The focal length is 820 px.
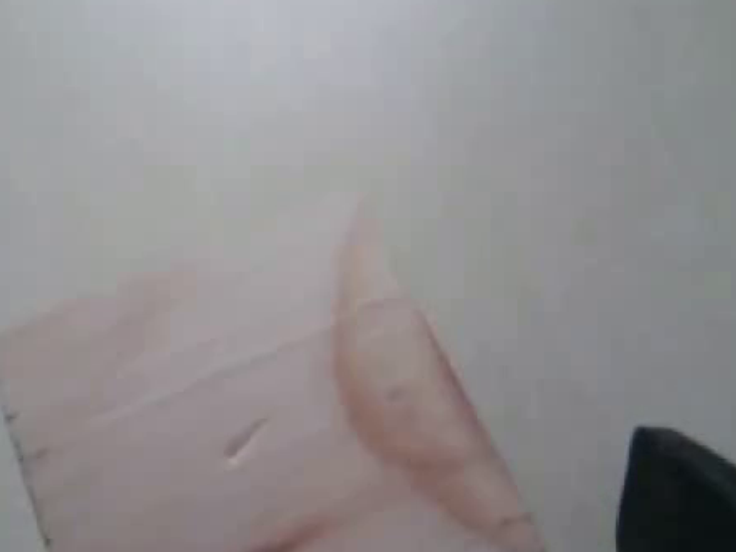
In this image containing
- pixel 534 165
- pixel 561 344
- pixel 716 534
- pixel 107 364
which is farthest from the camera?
pixel 534 165

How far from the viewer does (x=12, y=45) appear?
298 mm

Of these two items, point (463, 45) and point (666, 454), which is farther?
point (463, 45)

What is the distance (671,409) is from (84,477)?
0.20 metres

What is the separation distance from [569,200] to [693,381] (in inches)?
2.76

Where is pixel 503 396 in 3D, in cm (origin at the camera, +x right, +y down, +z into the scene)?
(4.2, 3.7, 26.2)

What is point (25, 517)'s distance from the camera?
0.24m

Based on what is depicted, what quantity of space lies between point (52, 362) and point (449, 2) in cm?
24.3

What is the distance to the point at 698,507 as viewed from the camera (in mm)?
105

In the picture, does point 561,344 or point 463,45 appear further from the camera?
point 463,45

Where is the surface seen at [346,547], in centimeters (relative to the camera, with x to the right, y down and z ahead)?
(-0.3, 3.8, 11.6)

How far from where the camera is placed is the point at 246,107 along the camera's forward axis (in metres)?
0.29

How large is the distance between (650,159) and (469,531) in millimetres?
214

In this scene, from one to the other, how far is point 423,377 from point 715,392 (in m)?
0.17

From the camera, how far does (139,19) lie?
307 mm

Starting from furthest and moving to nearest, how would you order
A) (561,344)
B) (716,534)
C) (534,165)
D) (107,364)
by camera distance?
(534,165) > (561,344) > (107,364) > (716,534)

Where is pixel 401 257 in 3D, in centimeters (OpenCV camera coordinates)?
(1.1, -0.6, 27.7)

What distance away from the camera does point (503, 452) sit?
0.26m

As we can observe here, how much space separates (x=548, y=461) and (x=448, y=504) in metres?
0.14

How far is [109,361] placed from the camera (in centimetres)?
12.5

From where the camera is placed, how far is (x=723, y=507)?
0.327 ft

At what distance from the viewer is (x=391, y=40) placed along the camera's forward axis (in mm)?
311

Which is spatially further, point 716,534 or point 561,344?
point 561,344
